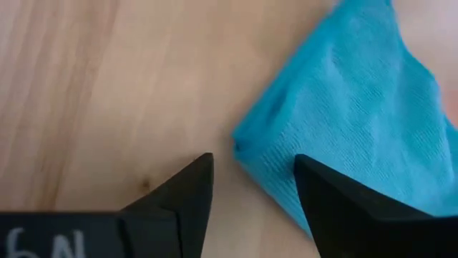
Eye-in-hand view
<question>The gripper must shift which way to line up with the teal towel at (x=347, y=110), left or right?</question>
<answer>right</answer>
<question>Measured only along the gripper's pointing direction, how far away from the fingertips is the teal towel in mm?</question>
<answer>38 millimetres</answer>
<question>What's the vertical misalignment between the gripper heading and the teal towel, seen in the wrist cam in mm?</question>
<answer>17 millimetres up</answer>
